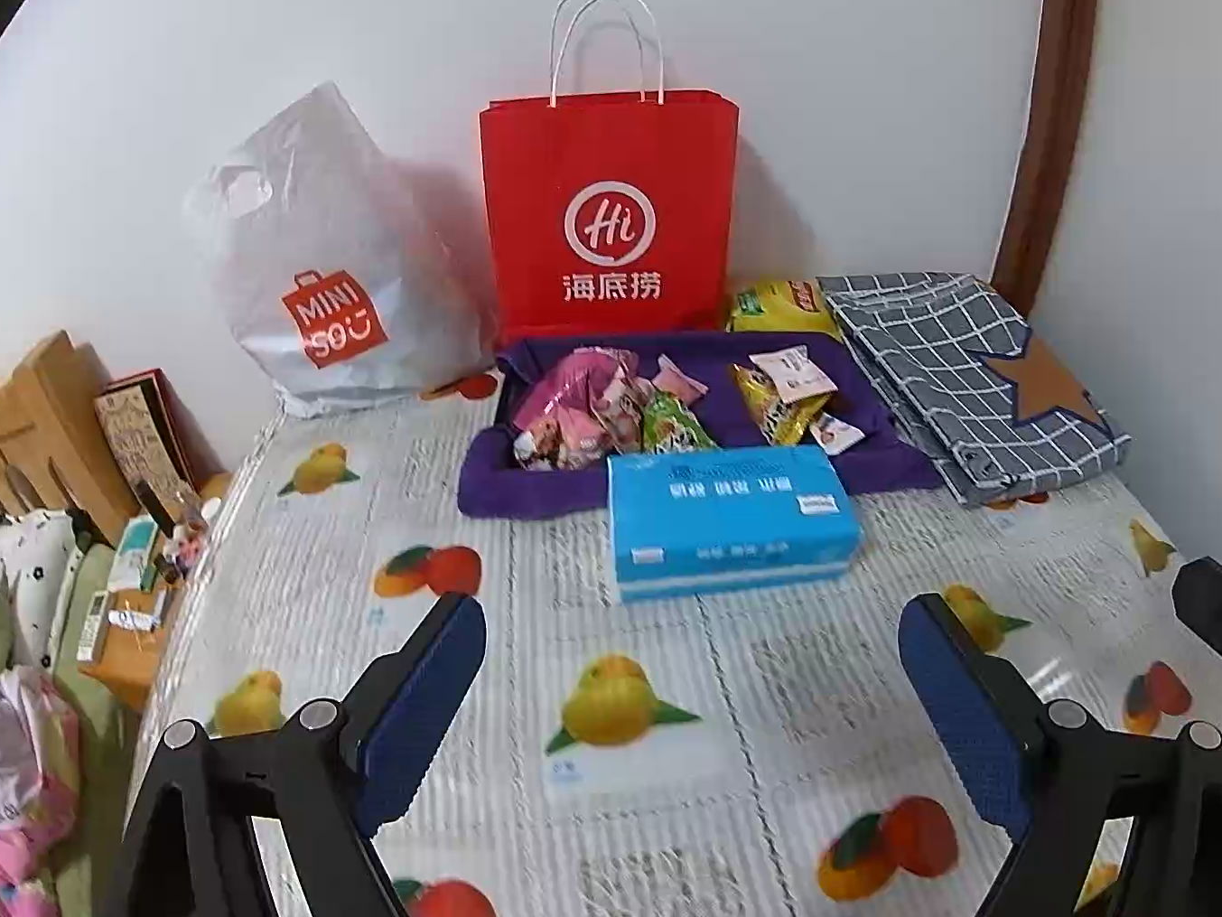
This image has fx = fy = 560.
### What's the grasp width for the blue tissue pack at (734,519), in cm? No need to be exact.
10 cm

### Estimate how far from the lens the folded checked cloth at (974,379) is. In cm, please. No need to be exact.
55 cm

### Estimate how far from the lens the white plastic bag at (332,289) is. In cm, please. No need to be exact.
41 cm

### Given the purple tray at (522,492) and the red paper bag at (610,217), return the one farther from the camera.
The red paper bag

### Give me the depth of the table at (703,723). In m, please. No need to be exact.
0.29 m

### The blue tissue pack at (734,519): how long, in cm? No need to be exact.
16 cm

